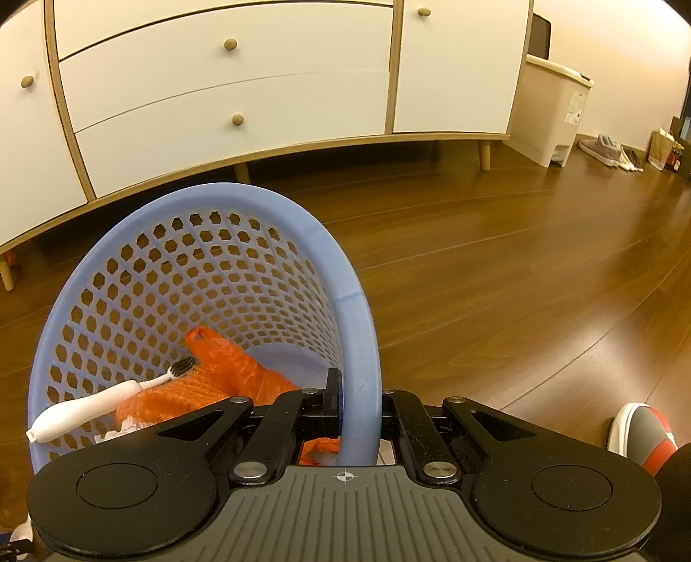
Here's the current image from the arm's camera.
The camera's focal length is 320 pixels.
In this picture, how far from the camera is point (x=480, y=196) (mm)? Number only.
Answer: 793
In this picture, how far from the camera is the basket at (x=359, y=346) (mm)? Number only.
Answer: 98
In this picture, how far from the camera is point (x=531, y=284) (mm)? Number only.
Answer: 536
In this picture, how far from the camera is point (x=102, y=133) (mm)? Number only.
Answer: 406
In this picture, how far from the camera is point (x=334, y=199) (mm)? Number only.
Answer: 759
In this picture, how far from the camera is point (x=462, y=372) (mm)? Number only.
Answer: 405
